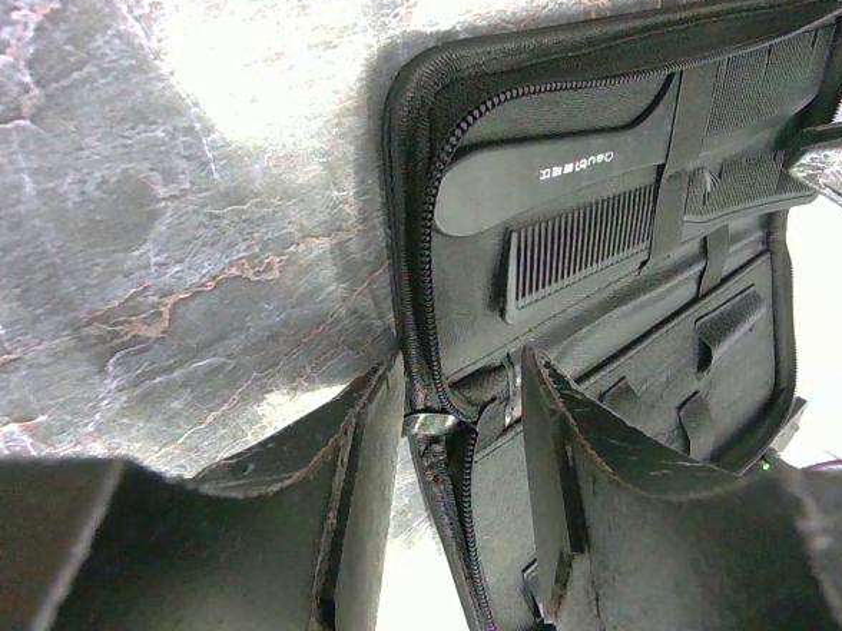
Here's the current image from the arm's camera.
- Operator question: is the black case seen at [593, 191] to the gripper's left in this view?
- No.
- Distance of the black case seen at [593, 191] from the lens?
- 164 mm.
